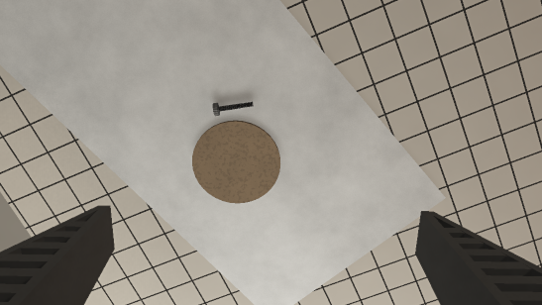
Question: Quick one: lateral offset from the jaws to the surface at (218, 256) in cm?
Answer: 6cm left.

Question: Distance the end effector must still advance to come level with the coaster at pixel (236, 161) in cm?
Answer: About 29cm.

Question: What is the vertical displacement of the surface at (218, 256) from the gripper axis in the gripper's own frame in cm?
Answer: 23cm down.

Question: How far back from the lens is the bolt at pixel (230, 107) in cm?
Answer: About 42cm.

